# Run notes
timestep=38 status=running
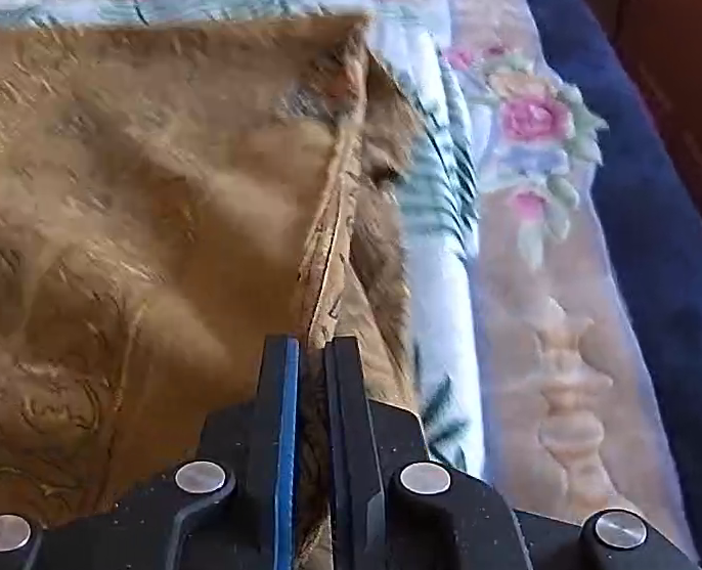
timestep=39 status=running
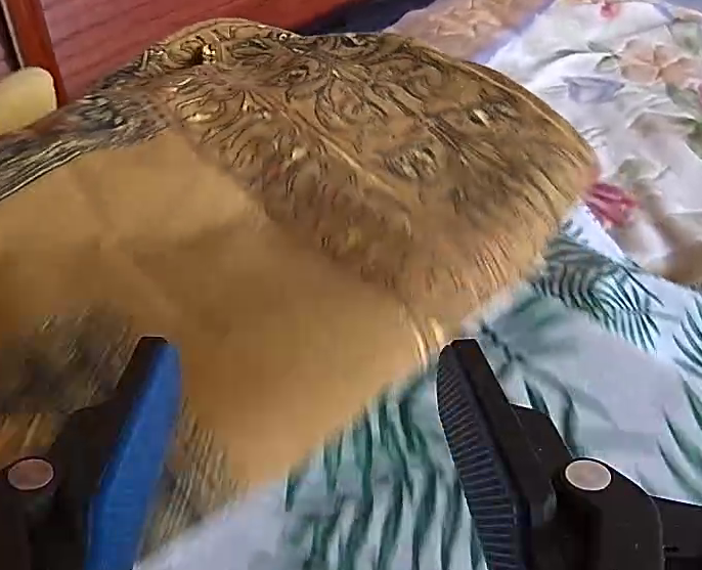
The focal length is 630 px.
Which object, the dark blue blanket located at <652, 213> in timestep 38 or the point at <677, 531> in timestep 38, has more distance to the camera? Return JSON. {"result": "dark blue blanket located at <652, 213> in timestep 38"}
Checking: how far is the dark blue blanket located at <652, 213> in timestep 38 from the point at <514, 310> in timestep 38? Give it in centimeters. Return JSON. {"result_cm": 21.1}
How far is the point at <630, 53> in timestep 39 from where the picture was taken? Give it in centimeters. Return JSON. {"result_cm": 76.8}
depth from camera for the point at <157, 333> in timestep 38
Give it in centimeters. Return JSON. {"result_cm": 16.6}
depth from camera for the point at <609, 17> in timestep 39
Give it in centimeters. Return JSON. {"result_cm": 83.5}
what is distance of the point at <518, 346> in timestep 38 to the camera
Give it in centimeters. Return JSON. {"result_cm": 48.5}
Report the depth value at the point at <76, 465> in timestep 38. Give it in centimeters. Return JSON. {"result_cm": 14.2}
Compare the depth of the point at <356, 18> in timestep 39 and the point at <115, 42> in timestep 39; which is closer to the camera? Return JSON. {"result": "point at <115, 42> in timestep 39"}
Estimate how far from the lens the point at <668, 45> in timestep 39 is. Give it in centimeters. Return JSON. {"result_cm": 79.5}
